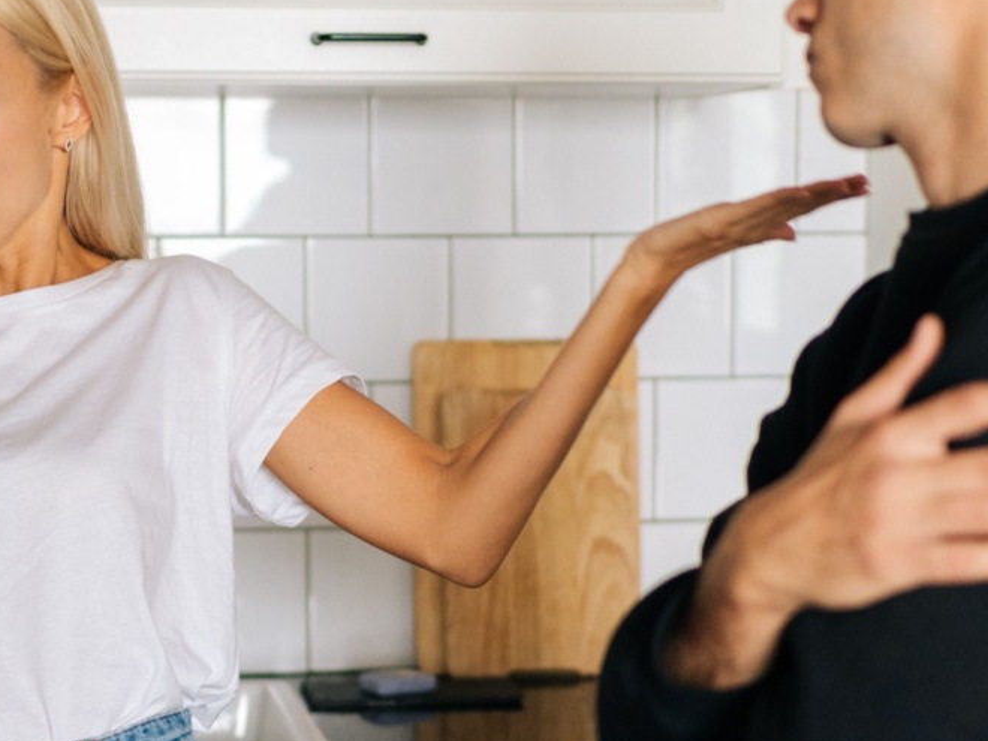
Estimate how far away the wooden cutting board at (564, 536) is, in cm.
268.6
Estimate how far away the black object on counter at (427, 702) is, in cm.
260.0
